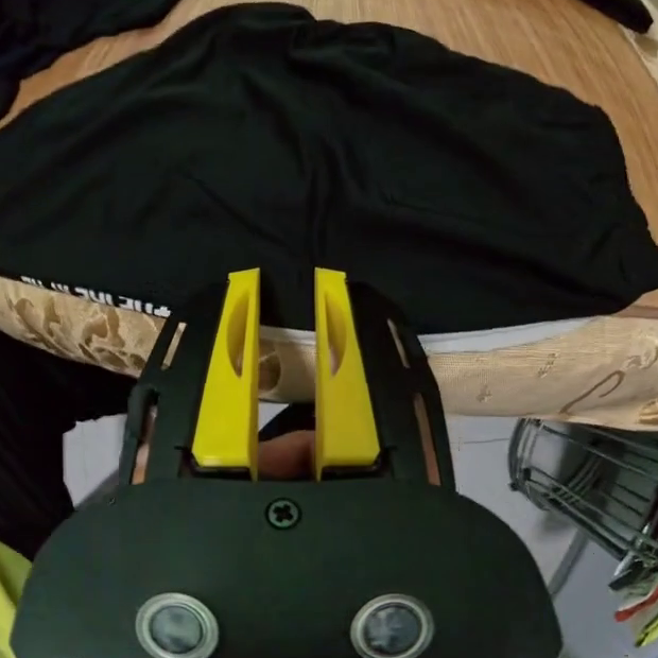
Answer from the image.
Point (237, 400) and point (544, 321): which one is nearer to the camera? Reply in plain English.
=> That would be point (237, 400).
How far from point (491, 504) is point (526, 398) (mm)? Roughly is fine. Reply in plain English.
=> That's roughly 799 mm.
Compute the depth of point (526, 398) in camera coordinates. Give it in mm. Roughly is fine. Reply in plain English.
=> Point (526, 398) sits about 205 mm away.
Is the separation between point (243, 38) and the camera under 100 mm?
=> no
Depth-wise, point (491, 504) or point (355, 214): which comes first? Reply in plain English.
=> Point (355, 214) is in front.
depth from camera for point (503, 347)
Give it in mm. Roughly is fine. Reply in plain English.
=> About 182 mm.
